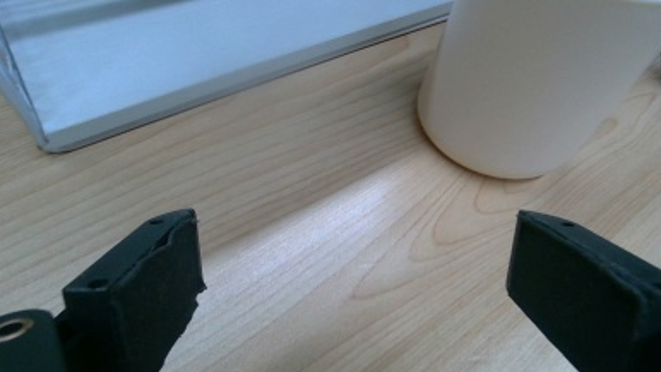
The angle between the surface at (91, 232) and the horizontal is 0 degrees.
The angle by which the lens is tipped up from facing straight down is 38 degrees.
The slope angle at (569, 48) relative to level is 87 degrees.
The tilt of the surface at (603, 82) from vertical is 1 degree.
